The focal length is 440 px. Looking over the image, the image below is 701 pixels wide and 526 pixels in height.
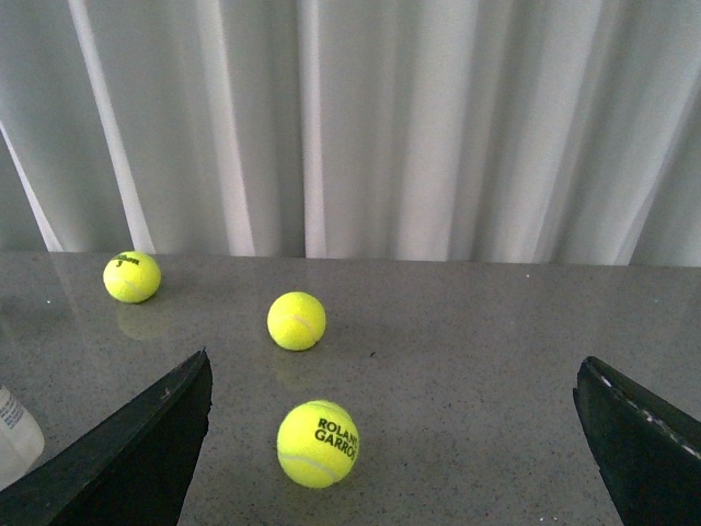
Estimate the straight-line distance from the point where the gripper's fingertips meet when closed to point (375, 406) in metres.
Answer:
0.366

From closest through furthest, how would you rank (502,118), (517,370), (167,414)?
(167,414) < (517,370) < (502,118)

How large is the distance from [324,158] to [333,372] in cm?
30.3

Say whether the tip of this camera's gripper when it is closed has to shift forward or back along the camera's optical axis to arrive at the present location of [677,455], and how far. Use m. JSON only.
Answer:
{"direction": "back", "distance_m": 0.029}

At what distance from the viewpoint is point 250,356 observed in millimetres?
507

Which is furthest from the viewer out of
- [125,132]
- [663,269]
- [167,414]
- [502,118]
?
[663,269]

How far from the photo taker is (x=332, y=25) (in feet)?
1.756

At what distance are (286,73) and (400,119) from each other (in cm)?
17.3

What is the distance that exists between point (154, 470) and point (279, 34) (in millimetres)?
611

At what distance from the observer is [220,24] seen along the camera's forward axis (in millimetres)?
523

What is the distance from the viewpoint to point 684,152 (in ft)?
2.106

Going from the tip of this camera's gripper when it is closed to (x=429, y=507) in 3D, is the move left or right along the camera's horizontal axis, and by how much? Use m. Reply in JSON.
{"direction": "right", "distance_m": 0.057}

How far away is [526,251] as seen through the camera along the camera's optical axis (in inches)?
28.11

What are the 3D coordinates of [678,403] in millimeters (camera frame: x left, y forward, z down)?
(-349, 460, 144)

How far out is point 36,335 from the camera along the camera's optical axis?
1.737 feet

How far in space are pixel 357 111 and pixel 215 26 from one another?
208 mm

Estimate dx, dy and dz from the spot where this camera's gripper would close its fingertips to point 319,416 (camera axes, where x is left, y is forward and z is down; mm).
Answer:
(33, 251, 98)

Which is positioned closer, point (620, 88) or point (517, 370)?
point (517, 370)

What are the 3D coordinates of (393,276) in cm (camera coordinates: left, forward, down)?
(-6.6, 67.1, 1.3)

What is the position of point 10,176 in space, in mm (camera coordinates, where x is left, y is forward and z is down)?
(516, 655, -139)

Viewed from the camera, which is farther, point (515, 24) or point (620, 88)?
point (620, 88)

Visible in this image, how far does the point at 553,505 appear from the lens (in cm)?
35.9

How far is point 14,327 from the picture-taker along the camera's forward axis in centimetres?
54.3

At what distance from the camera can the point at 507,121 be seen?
25.14 inches

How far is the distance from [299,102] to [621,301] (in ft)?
1.783

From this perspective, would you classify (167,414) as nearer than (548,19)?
Yes

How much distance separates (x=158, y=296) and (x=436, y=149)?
0.444 metres
